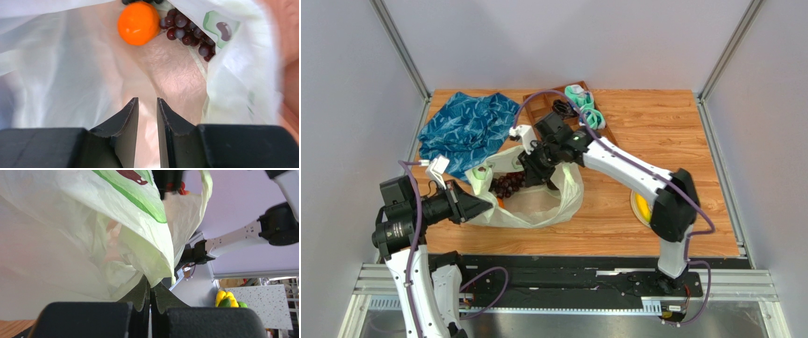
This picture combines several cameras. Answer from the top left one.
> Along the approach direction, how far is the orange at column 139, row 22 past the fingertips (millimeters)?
174
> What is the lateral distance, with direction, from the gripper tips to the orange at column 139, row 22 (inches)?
0.6 to the left
